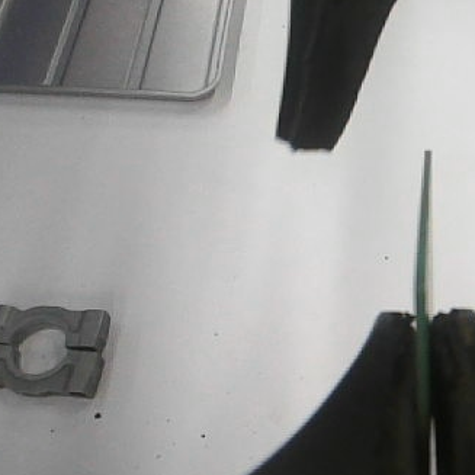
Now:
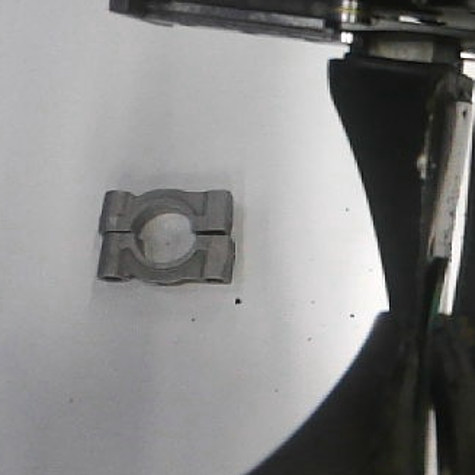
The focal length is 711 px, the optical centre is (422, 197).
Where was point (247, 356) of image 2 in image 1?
[96, 470]
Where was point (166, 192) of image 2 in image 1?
[49, 309]
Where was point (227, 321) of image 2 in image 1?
[84, 435]
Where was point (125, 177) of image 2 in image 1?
[14, 294]
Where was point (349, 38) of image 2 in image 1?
moved
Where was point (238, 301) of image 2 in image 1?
[98, 416]
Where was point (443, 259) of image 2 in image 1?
moved
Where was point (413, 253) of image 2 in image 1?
moved
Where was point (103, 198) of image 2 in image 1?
out of view
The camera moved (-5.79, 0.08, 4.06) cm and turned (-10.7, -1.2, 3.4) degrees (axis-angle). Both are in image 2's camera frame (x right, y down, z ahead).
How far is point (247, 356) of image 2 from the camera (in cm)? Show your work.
Same point in image 1: (96, 470)
Lens distortion: small
Without the rotation = (96, 470) rotated by (10.7, 1.2, -3.4) degrees = (142, 342)
Parallax in x = 142 − 247 = -105 px
Pixels from centre = 142 − 422 = -280 px
Depth = (focal length × move right − pixels from centre × move ahead) / parallax = (711 × (-5.79) − (-280) × 4.06) / (-105) = (-4116.69 − (-1136.8)) / (-105) = -2979.89 / (-105) = 28.4 cm
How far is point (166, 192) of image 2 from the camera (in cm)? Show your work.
Same point in image 1: (49, 309)
Lens distortion: small
Without the rotation = (49, 309) rotated by (10.7, 1.2, -3.4) degrees = (76, 196)
Parallax in x = 76 − 166 = -90 px
Pixels from centre = 76 − 422 = -346 px
Depth = (focal length × move right − pixels from centre × move ahead) / parallax = (711 × (-5.79) − (-346) × 4.06) / (-90) = (-4116.69 − (-1404.76)) / (-90) = -2711.93 / (-90) = 30.1 cm
